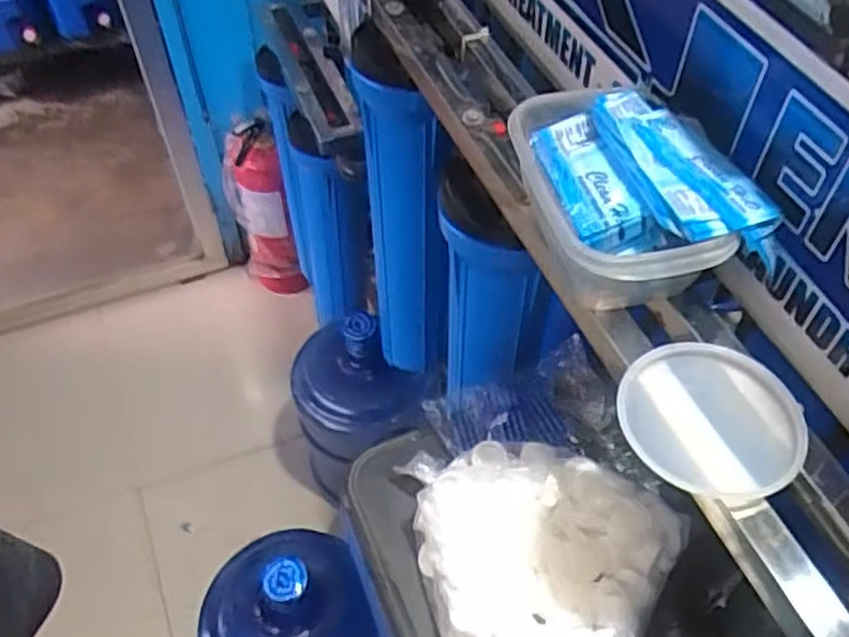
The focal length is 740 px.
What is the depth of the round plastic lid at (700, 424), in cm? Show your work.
Edge pixels: (618, 422), (806, 422)
Actual size ≈ 11.5 cm
Size in the image = 806 - 618 = 188 px
Distance = focal length × actual size / size in the image = 740 × 11.5 / 188 = 45.3 cm
